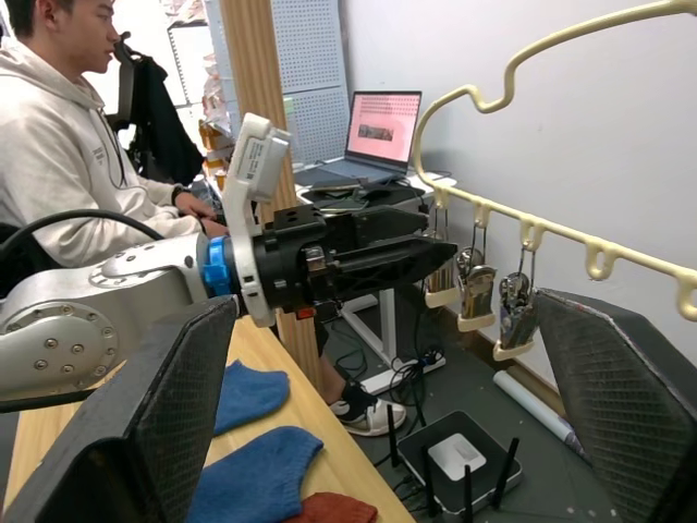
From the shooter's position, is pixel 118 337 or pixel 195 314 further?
pixel 118 337

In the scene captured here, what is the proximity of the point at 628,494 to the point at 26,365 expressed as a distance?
9.79 inches

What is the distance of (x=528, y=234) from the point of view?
0.711ft

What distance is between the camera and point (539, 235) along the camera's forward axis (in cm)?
21.3

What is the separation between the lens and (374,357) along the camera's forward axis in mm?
1457

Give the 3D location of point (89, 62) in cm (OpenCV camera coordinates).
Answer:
(-59.9, -45.3, 96.8)

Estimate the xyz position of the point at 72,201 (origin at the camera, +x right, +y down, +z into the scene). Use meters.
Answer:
(-0.573, -0.120, 0.870)

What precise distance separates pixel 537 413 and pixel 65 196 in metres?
1.30

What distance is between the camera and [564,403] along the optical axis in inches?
3.68

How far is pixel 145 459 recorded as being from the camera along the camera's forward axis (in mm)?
60

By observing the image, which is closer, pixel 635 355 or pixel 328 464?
pixel 635 355

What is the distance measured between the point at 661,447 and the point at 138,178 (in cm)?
129.0

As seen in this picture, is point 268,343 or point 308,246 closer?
point 308,246

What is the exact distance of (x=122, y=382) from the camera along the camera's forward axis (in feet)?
0.21

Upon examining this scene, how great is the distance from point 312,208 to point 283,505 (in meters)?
0.26

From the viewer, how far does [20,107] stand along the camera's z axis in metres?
0.83

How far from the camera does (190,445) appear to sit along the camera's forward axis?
0.245 feet

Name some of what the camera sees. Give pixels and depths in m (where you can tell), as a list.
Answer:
- laptop [381,125]: 1.371 m
- small black box [457,457]
- person [65,141]: 0.876 m
